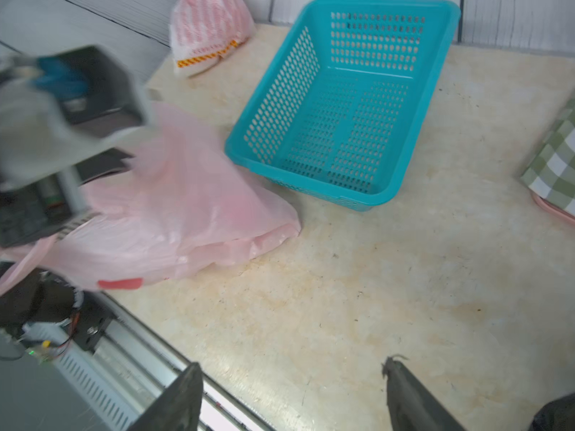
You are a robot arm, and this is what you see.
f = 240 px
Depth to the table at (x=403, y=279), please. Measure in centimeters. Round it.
33 cm
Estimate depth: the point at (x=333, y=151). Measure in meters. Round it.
0.43 m
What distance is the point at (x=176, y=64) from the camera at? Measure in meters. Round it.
0.59 m
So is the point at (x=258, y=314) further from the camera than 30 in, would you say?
no
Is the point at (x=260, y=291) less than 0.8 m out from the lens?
yes
